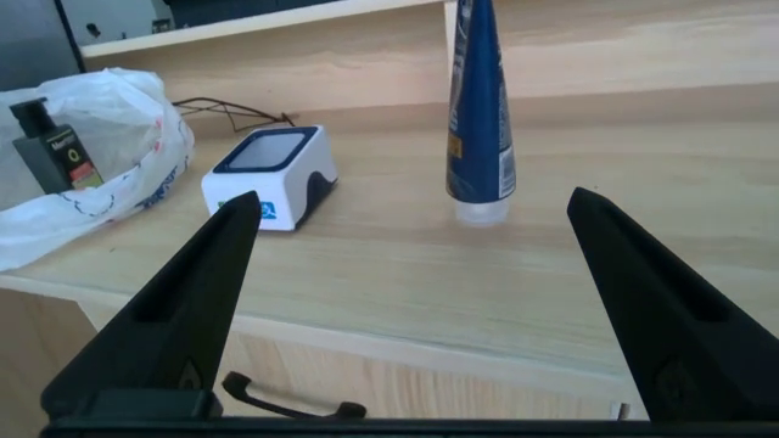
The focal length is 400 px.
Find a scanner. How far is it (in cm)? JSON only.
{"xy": [270, 177], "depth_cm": 35.5}
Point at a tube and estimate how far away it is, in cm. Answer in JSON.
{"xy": [480, 110], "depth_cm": 27.5}
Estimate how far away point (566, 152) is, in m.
0.426
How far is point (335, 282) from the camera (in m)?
0.306
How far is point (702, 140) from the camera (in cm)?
39.9
